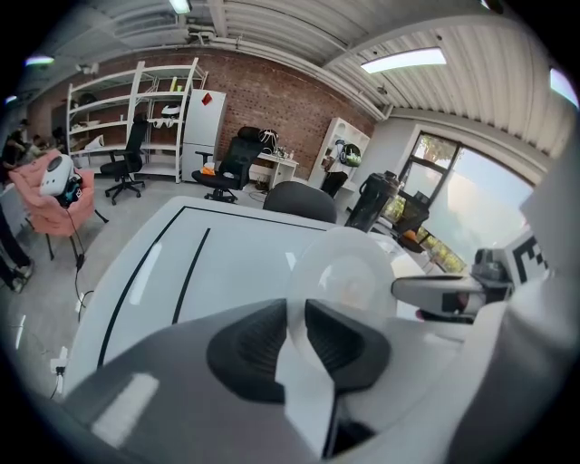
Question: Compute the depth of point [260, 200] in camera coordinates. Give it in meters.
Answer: 2.29 metres

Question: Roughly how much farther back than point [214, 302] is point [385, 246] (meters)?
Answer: 0.30 metres

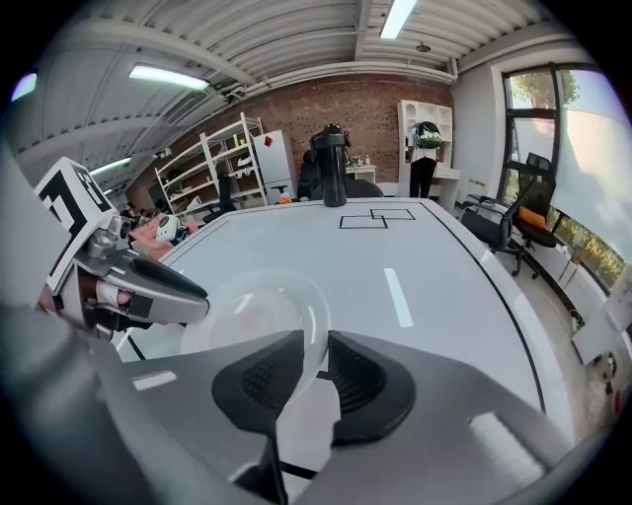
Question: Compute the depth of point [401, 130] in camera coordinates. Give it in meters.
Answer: 1.95 metres

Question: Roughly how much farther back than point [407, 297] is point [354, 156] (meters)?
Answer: 2.37 metres

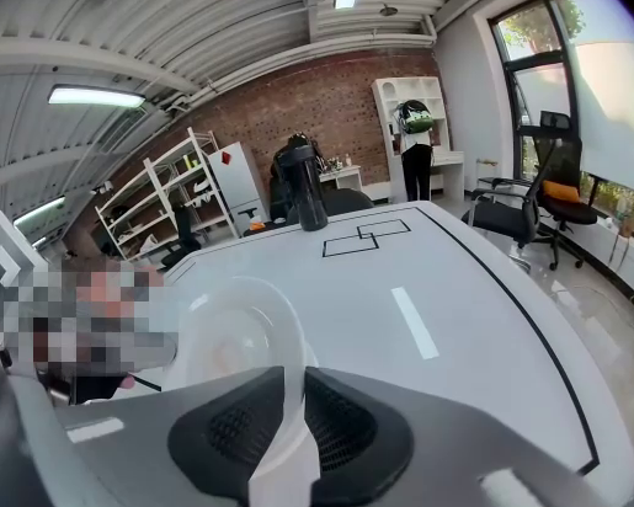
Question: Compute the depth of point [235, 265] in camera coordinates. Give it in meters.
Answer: 0.39 metres

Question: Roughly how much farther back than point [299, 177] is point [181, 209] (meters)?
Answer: 1.89 metres

